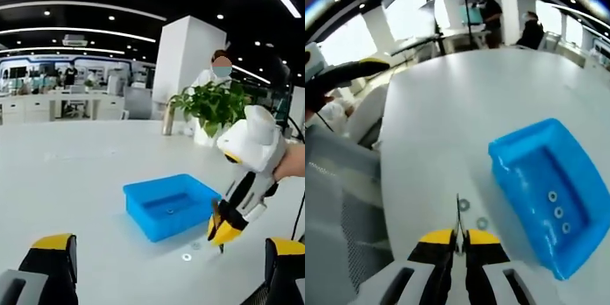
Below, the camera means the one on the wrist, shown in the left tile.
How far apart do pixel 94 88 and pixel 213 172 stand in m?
5.014

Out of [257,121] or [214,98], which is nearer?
[257,121]

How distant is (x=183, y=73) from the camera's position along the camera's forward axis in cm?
297.7

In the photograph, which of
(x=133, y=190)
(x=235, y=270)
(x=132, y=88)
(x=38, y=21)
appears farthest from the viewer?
(x=38, y=21)

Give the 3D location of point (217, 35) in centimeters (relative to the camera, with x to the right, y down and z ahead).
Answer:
(119.6, -226.2, 287.5)

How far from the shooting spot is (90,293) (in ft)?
0.609

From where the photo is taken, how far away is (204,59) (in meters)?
2.996

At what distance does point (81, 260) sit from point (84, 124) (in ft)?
3.037

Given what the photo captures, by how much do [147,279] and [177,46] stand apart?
3.497 metres

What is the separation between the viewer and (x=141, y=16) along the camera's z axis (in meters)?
3.248

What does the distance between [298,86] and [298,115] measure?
98.3cm

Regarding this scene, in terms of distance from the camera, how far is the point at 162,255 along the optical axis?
0.269 metres

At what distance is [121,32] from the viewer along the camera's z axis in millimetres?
4263

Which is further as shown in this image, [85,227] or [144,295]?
[85,227]

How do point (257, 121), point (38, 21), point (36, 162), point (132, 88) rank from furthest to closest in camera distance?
1. point (38, 21)
2. point (132, 88)
3. point (36, 162)
4. point (257, 121)

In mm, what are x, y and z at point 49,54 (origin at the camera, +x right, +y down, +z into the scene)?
(-3270, -2942, 4476)

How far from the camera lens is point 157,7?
8.835 ft

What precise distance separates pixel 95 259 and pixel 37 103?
2614mm

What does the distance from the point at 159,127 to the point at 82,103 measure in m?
4.252

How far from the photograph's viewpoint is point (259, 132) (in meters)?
0.186

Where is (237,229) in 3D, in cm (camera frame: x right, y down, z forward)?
(11.6, 10.9, 22.4)

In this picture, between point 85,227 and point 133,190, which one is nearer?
point 85,227

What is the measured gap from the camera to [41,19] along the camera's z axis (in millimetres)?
2998
